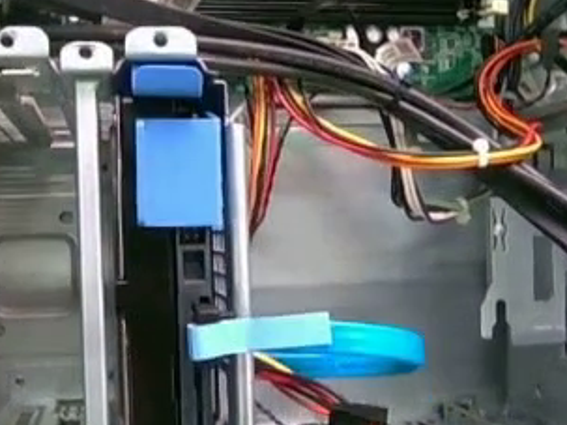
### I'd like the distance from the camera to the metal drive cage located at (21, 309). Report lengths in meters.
0.317 metres.

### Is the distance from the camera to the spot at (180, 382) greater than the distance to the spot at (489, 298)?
No.

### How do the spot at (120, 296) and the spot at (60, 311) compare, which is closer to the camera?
The spot at (120, 296).

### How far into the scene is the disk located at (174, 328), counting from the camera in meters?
0.182 metres.

